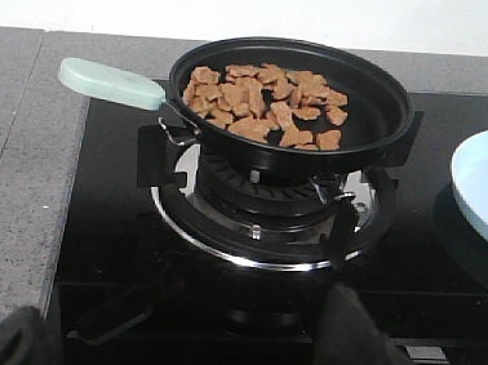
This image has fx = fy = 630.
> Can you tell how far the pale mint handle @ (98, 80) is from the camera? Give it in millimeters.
353 millimeters
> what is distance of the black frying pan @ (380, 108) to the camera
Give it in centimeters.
45.2 centimeters
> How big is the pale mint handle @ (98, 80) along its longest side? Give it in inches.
2.5 inches
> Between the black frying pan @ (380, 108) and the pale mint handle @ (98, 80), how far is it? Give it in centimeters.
20.9 centimeters
